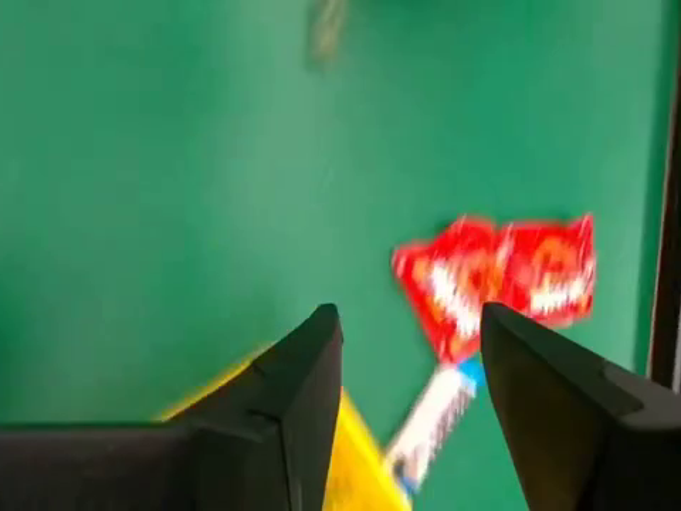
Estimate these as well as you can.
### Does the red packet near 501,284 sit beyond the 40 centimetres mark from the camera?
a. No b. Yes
a.

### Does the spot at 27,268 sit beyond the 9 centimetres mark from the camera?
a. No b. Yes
b.

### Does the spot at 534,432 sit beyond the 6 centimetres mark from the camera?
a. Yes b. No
a.

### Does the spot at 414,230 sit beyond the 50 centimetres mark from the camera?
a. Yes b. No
b.

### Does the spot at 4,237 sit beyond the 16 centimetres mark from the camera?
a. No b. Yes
b.

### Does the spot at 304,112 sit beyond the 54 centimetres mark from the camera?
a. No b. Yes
a.

